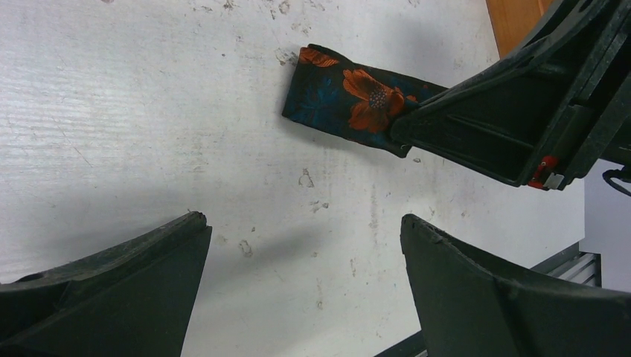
For this image, determine the depth of the point at (327, 290). No need to be exact. Tell me briefly. -> Estimated at 229 mm.
Compute the depth of the point at (229, 256) in camera coordinates. No need to be exact. Tell me briefly. -> The point at (229, 256) sits about 186 mm away.
Can you tell how far the point at (615, 193) is from the camera? No need to be exact. Tell me briefly. -> 586 mm, roughly.
Camera-to-point at (555, 74) range? No need to be exact. Tell me briefly. -> Roughly 159 mm.
Find the distance between the point at (451, 105) and the camera. No need to be exact. Tell me briefly. -> The depth is 188 mm.
Find the real distance, not the image one, between the point at (229, 256) and the point at (407, 115). No need to be exact. Tell me briefly. -> roughly 136 mm
depth of the point at (459, 135)
No need to be exact. Tell me briefly. -> 191 mm.
what depth is the point at (407, 115) at
No need to be exact. Tell me briefly. -> Maybe 200 mm.
